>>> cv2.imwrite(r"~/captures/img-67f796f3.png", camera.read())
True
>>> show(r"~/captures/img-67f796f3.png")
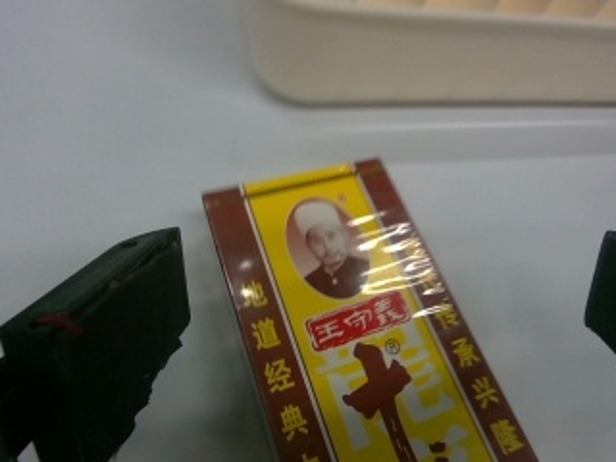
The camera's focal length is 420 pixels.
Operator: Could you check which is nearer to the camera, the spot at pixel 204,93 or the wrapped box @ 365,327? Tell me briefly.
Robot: The nearer one is the wrapped box @ 365,327.
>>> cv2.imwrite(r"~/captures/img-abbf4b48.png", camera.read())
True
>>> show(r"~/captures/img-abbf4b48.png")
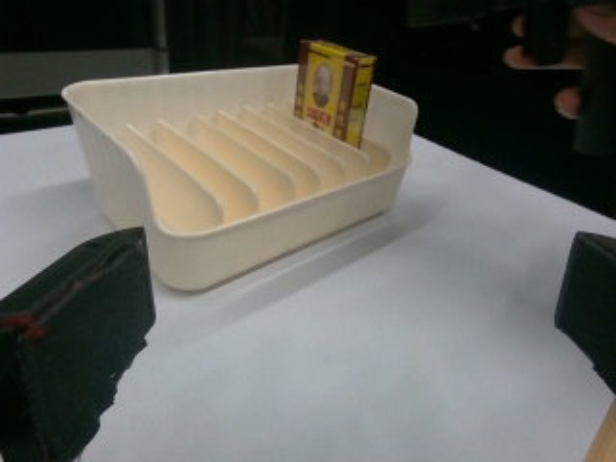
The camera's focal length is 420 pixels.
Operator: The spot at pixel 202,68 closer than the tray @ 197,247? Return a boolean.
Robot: False
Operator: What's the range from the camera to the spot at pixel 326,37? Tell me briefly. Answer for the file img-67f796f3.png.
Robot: Looks like 5.7 inches.
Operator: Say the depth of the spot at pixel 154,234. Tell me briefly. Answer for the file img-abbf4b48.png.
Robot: Roughly 8.9 inches.
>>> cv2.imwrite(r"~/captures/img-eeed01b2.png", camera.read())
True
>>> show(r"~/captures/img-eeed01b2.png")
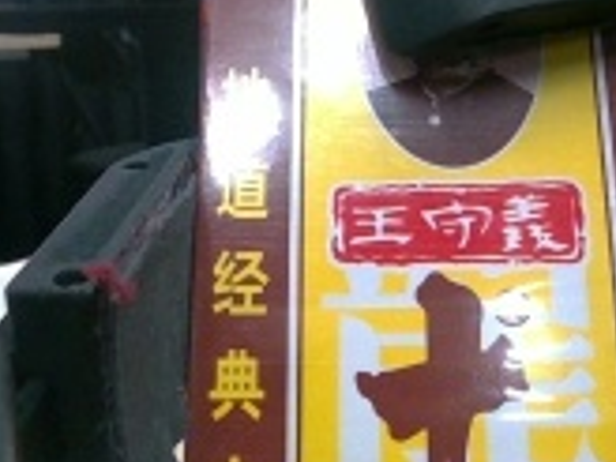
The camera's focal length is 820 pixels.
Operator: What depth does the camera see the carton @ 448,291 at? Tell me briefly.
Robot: I'd say 3.2 inches.
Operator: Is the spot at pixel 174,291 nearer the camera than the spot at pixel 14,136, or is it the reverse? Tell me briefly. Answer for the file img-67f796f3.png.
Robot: Going with the spot at pixel 174,291.
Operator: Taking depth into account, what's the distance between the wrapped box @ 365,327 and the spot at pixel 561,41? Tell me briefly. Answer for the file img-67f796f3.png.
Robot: The distance is about 5.6 inches.
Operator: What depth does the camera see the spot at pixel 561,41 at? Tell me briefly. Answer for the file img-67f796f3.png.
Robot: Roughly 6.2 inches.
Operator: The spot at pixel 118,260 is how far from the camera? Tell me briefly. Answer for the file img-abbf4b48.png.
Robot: Around 2.8 inches.
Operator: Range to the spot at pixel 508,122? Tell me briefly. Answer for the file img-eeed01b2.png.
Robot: 3.4 inches from the camera.
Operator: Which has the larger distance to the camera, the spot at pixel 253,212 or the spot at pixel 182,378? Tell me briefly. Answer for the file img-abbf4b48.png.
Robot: Probably the spot at pixel 253,212.
